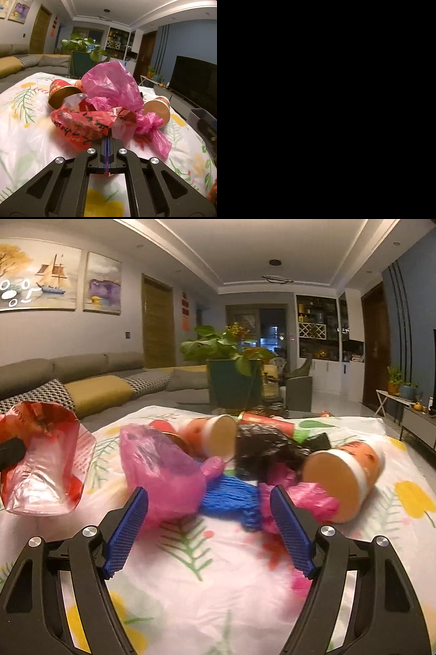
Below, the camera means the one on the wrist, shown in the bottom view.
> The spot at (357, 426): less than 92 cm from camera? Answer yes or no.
yes
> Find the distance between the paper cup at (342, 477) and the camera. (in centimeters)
15.1 cm
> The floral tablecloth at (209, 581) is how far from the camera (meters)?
0.128 m
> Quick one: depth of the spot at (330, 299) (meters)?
3.440 m
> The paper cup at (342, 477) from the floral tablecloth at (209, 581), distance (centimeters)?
13.6 cm
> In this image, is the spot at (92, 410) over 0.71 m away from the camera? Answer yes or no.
yes
